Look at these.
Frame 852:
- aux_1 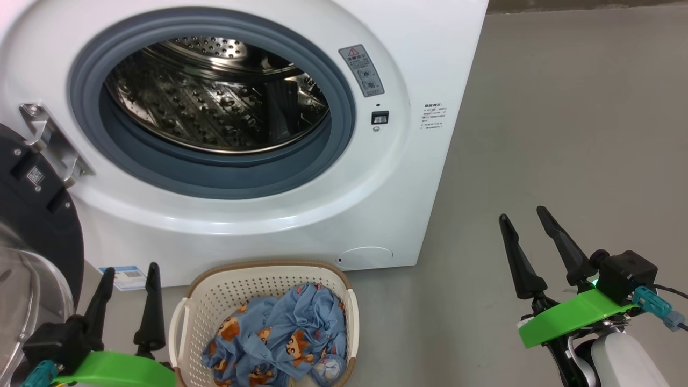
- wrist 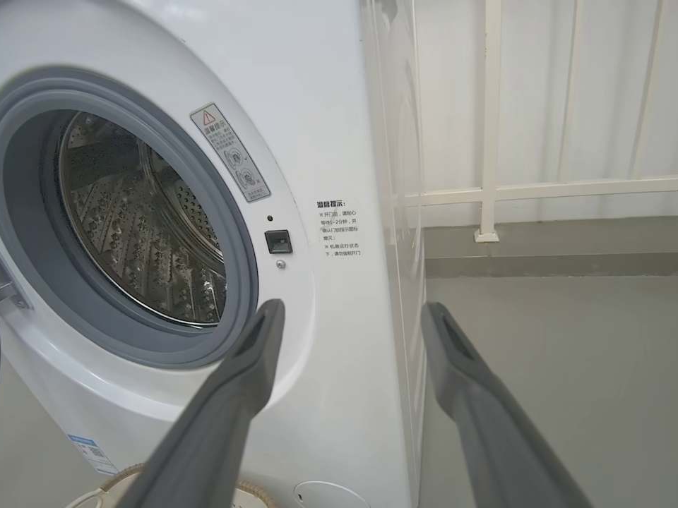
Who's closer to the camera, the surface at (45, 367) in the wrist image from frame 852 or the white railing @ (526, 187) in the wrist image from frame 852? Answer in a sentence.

It looks like the surface at (45, 367) in the wrist image from frame 852 is nearer.

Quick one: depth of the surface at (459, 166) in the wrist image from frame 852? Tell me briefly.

Around 1012 mm.

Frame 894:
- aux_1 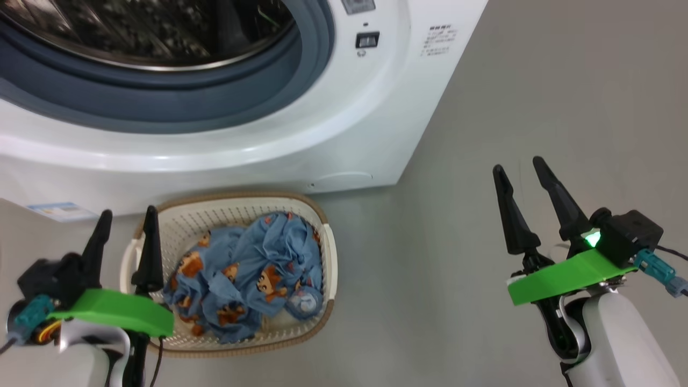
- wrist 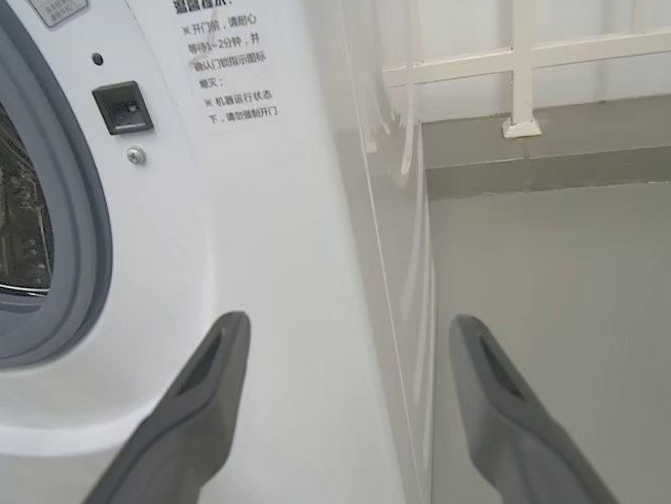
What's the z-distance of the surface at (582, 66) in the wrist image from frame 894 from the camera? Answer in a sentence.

The surface at (582, 66) in the wrist image from frame 894 sits about 1013 mm away.

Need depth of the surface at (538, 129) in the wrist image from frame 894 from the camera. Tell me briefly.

1014 mm or so.

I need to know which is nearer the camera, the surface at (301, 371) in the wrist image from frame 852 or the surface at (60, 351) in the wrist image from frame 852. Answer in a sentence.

The closer one is the surface at (301, 371) in the wrist image from frame 852.

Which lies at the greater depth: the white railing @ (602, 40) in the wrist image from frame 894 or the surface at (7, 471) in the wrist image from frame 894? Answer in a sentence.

I'd go with the white railing @ (602, 40) in the wrist image from frame 894.

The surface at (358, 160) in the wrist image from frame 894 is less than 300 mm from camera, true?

Yep

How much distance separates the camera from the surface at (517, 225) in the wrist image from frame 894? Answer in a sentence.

I'd say 894 mm.

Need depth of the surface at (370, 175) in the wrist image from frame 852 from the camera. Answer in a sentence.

It's about 238 mm away.

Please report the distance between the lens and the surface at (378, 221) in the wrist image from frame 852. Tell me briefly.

Somewhere near 253 mm.

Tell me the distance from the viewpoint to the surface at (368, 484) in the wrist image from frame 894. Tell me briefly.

Maybe 326 mm.

